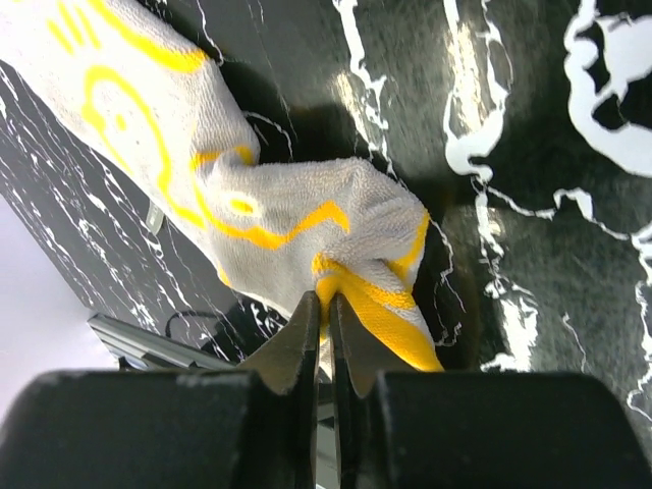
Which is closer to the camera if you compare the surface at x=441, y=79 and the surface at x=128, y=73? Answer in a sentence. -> It's the surface at x=441, y=79.
